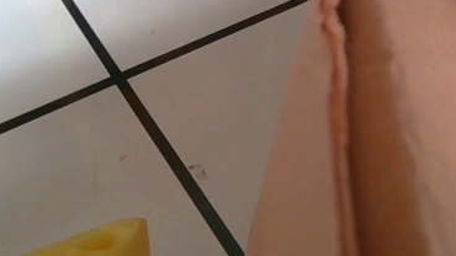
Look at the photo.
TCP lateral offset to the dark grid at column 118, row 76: left by 3.1 cm
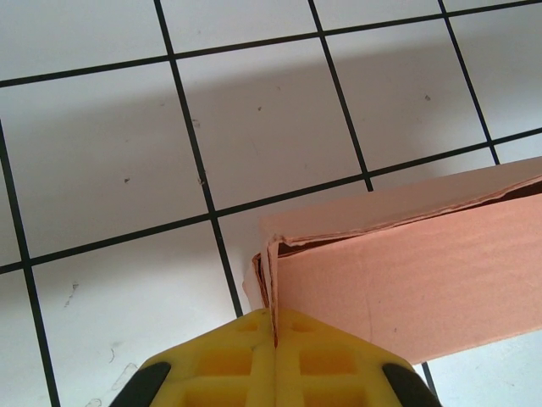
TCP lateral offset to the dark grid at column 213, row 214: left by 3.4 cm
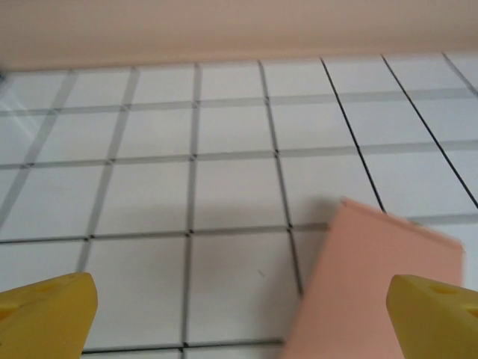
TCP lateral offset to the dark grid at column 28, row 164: left by 25.6 cm
